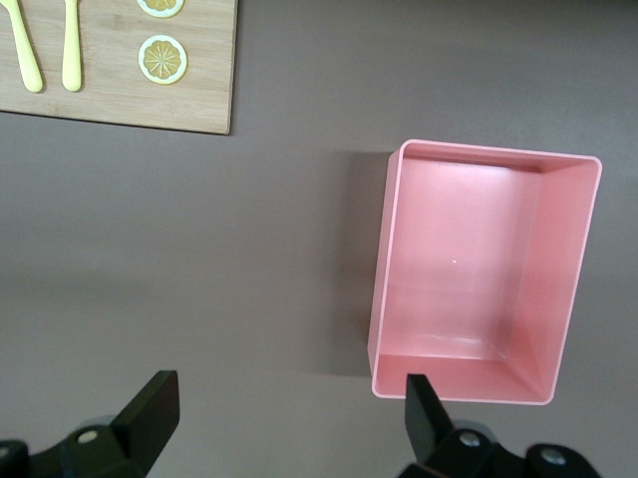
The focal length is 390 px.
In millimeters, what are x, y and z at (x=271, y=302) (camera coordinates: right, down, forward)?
(-73, 91, 567)

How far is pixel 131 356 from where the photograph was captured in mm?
573

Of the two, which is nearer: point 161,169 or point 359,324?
point 161,169

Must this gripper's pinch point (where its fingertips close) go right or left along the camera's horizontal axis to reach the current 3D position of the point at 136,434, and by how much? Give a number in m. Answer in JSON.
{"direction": "left", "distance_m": 0.045}

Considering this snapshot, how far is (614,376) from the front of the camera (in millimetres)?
611

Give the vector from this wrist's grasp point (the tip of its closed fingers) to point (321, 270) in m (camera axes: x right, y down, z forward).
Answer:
(0.011, -0.016, 0.398)

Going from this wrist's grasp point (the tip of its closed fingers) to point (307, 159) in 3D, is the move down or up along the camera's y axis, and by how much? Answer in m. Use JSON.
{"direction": "up", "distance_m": 0.171}

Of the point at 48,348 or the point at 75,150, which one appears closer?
the point at 75,150

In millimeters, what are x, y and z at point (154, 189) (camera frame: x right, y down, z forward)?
(-231, -70, 530)

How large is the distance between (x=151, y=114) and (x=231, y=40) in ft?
0.46

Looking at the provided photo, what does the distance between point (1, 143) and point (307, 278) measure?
1.475 feet

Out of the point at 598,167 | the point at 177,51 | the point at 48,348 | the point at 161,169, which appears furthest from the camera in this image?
the point at 48,348

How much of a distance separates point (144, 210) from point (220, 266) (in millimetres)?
131

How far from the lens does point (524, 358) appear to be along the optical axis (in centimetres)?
56.0

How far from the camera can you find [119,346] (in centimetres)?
56.9

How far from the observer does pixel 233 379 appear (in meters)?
0.59

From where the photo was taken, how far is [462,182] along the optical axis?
54.6 cm

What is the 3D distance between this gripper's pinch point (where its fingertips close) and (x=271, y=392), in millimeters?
469

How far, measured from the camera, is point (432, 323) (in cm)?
58.3

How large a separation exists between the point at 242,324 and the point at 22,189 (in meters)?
0.35

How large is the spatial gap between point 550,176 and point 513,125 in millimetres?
88

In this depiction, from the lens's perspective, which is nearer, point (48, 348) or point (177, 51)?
point (177, 51)

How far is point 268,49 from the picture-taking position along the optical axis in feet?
1.66

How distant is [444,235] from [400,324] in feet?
0.48

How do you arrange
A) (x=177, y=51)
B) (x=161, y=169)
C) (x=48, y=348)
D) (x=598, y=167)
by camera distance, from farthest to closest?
(x=48, y=348) > (x=161, y=169) > (x=177, y=51) > (x=598, y=167)

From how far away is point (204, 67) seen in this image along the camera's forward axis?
0.49 meters

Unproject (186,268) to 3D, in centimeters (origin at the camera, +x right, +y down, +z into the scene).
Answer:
(-19.3, 4.0, 55.3)
